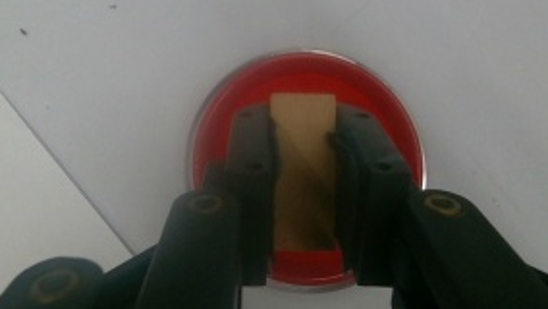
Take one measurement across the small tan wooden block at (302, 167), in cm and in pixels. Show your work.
Real size ~ 3.5 cm
Opposite edges: (302, 95), (302, 250)
Size in the image = 250 - 95 = 155 px
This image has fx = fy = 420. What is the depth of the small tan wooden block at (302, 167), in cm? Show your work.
Distance = focal length * real size / size in the image = 420 * 3.5 / 155 = 9.5 cm
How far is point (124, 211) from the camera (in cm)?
14.2
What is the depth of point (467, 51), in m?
0.165
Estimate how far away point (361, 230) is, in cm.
7.8
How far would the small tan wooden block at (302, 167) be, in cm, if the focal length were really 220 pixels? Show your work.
Distance = focal length * real size / size in the image = 220 * 3.5 / 155 = 5.0 cm
